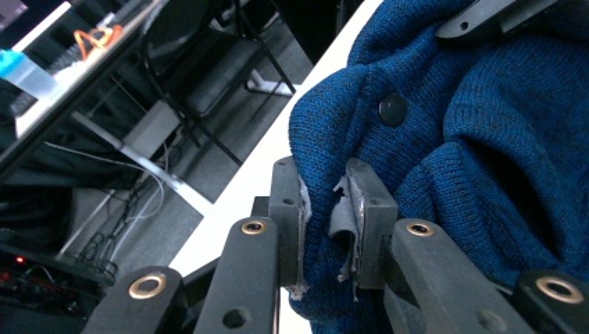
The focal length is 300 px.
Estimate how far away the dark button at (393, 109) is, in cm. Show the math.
True size ≈ 1.0 cm
Edge pixels: (383, 99), (403, 119)
Size in the image = √((403 − 383)² + (119 − 99)²) = 28 px
Depth = focal length × true size / size in the image = 300 × 1.0 / 28 = 10.7 cm
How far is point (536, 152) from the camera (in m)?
0.101
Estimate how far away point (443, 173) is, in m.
0.102
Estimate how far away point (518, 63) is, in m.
0.117
